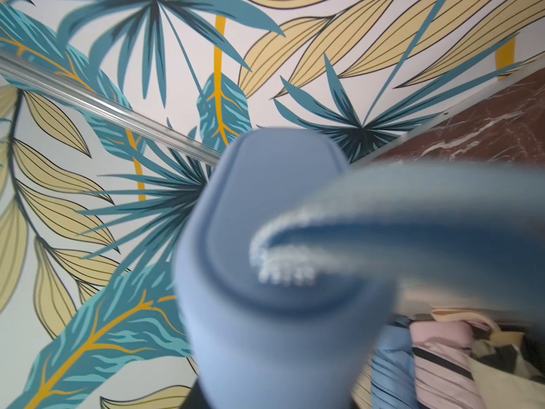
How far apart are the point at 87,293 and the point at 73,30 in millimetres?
461

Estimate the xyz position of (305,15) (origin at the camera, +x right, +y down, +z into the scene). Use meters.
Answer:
(0.045, -0.247, 0.319)

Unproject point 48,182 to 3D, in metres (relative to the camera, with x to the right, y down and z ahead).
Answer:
(-0.463, -0.043, 0.459)

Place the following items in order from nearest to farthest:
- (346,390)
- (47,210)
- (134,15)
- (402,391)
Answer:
(346,390)
(402,391)
(134,15)
(47,210)

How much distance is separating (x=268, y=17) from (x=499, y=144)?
1.146 feet

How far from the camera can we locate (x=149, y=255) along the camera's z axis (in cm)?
52.0

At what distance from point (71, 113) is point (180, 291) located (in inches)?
25.79

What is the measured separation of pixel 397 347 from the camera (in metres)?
0.251

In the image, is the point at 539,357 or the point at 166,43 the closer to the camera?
the point at 539,357

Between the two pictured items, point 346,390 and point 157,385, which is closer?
point 346,390

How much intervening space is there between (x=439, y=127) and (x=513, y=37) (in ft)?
0.395

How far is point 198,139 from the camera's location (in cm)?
60.6

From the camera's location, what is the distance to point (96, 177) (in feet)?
1.657

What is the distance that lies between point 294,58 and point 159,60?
10.01 inches

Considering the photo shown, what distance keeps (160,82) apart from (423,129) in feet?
1.697

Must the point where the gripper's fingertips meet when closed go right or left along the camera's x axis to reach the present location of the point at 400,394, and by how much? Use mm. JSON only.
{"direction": "right", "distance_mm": 124}

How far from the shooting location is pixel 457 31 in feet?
0.993

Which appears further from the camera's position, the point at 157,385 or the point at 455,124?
the point at 157,385

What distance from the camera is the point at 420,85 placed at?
0.372 metres

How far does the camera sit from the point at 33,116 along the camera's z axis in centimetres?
47.3

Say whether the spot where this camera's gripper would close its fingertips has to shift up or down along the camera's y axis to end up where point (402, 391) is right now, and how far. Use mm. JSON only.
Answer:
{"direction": "down", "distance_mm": 118}

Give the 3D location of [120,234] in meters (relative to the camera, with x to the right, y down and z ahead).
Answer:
(-0.339, 0.061, 0.501)

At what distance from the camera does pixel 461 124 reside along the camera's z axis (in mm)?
352

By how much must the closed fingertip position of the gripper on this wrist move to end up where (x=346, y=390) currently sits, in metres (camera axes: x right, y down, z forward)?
(0.021, -0.004, -0.035)

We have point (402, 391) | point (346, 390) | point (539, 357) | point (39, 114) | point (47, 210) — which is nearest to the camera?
point (346, 390)

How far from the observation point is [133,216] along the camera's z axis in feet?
1.715

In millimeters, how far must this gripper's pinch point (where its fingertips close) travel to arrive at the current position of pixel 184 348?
521
